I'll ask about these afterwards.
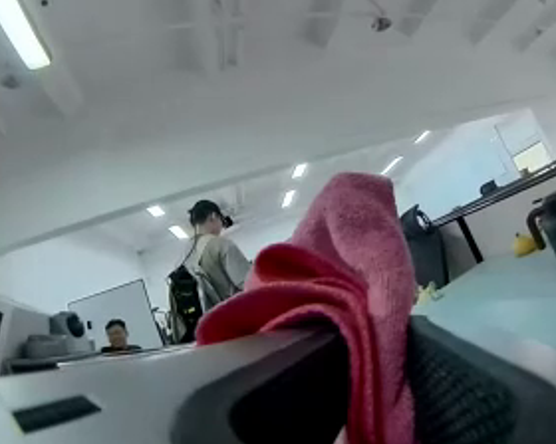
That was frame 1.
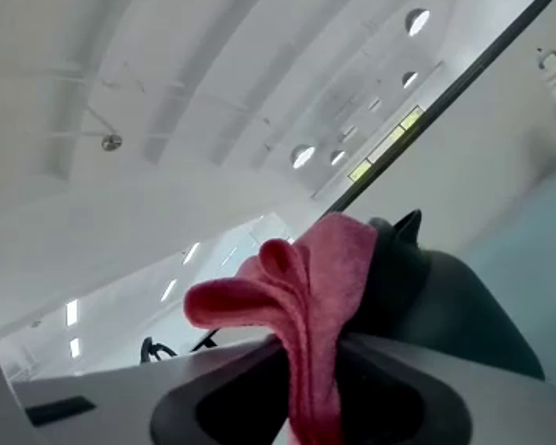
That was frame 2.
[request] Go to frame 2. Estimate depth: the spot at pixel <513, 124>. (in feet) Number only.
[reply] 1.0
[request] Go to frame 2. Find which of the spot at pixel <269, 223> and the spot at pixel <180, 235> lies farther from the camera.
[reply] spot at pixel <269, 223>
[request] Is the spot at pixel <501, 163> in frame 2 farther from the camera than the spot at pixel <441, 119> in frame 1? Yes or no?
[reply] no
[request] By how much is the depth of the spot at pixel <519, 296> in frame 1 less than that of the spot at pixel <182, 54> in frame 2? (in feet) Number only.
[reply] 6.2
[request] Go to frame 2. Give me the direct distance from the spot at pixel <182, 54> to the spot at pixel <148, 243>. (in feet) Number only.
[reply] 7.8
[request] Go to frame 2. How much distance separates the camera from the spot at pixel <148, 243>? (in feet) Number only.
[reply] 9.3
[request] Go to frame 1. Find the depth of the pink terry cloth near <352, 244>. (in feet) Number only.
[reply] 0.3
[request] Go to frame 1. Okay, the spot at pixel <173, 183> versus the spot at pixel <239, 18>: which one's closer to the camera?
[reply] spot at pixel <239, 18>
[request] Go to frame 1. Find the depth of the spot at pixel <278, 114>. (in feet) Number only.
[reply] 10.3
